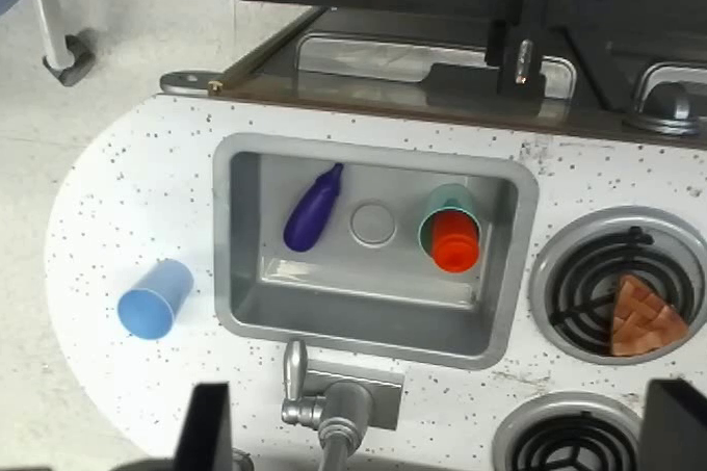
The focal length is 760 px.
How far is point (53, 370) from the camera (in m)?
1.65
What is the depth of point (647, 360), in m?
0.62
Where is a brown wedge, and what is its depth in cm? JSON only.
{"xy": [644, 318], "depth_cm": 58.3}
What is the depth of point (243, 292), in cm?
68.8
